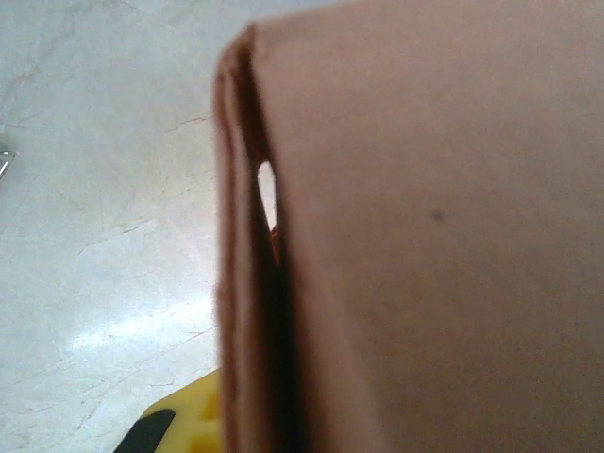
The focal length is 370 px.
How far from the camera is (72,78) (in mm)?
161

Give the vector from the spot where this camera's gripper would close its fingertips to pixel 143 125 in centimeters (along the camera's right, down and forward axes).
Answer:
(-7.5, -8.5, 8.6)

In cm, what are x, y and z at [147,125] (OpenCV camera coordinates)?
(-7.3, -5.0, 18.0)

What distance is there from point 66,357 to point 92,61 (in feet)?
0.508

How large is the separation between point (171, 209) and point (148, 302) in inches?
2.22

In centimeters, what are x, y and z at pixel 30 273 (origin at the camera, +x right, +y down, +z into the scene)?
(-13.1, 2.2, 18.1)

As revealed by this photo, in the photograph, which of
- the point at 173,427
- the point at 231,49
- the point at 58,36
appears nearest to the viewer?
the point at 173,427

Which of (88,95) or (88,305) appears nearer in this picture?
(88,95)

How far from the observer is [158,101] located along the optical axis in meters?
0.178

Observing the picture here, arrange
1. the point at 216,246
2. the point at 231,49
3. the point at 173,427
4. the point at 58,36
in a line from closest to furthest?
1. the point at 173,427
2. the point at 58,36
3. the point at 231,49
4. the point at 216,246

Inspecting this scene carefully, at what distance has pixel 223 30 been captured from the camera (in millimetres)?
179

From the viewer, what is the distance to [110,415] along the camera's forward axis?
0.226 meters

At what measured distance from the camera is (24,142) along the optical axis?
0.532 feet

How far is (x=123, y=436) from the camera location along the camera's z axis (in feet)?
0.768

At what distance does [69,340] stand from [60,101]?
124 millimetres

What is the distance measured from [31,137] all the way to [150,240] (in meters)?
0.071

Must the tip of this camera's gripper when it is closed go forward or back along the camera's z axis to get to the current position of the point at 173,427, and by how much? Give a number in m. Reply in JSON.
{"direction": "back", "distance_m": 0.035}

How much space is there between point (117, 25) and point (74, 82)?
0.103ft

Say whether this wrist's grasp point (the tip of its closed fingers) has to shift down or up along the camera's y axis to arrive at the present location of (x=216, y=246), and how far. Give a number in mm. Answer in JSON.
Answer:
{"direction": "up", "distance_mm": 24}

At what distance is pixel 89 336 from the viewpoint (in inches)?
8.01

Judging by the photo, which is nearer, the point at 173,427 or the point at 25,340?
the point at 173,427

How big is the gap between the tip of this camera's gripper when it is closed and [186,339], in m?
0.156

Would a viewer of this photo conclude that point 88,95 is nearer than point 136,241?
Yes

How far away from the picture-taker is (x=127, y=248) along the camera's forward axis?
0.196 m

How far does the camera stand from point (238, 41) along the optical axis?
18.4 cm

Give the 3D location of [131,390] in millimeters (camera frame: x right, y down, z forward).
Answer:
(-101, 100, 225)

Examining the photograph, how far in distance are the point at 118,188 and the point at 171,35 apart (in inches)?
3.04
